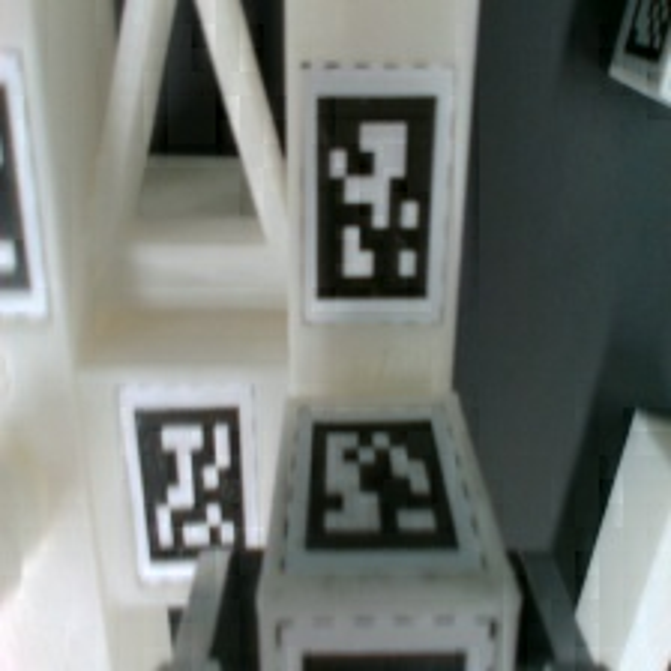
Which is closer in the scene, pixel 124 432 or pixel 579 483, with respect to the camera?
pixel 124 432

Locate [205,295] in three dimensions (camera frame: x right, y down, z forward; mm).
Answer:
(-32, -5, 113)

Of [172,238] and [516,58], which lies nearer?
[172,238]

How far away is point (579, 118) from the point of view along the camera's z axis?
17.8cm

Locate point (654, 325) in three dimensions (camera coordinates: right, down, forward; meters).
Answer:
(0.130, -0.001, 0.197)

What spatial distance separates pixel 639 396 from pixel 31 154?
0.222m

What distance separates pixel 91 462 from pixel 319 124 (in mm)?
71

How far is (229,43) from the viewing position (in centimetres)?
9.8

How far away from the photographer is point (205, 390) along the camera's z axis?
0.108 meters

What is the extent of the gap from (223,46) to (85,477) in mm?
66

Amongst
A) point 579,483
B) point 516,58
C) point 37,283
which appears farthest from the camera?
point 579,483

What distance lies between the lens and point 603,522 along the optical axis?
0.712 ft

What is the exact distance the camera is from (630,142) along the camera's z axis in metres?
0.180

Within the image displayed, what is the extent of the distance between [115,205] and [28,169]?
1.8 centimetres

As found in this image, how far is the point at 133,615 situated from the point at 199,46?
0.362 ft

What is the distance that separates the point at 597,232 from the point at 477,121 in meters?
0.056

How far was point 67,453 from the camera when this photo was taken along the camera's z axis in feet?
0.363

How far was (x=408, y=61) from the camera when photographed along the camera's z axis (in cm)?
8.9

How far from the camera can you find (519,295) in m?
0.193

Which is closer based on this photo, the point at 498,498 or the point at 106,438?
the point at 106,438

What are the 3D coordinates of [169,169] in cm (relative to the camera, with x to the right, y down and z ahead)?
(-5.8, -3.1, 16.1)

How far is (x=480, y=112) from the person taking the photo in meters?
0.177

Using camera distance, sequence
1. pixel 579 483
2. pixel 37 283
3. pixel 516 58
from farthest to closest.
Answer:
pixel 579 483 > pixel 516 58 > pixel 37 283
